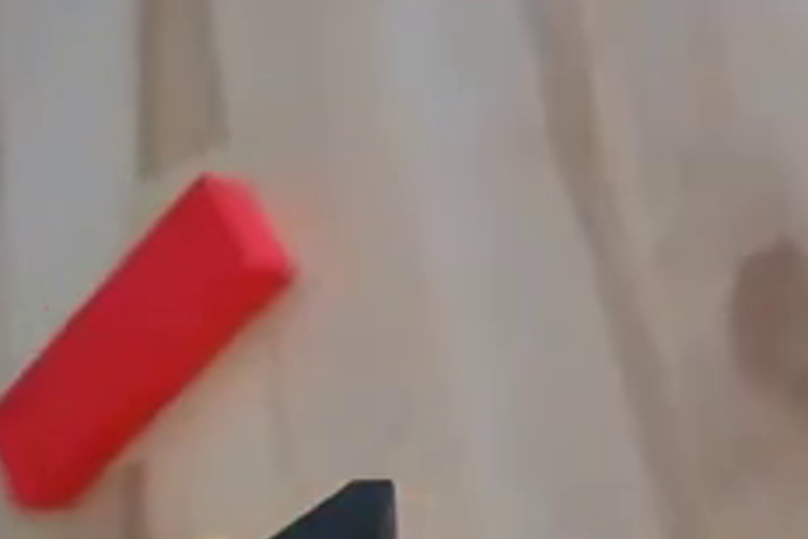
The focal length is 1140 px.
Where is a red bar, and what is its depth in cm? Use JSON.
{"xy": [204, 271], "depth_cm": 25.1}
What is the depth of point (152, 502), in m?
0.267
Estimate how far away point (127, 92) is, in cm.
29.6
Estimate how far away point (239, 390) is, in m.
0.259
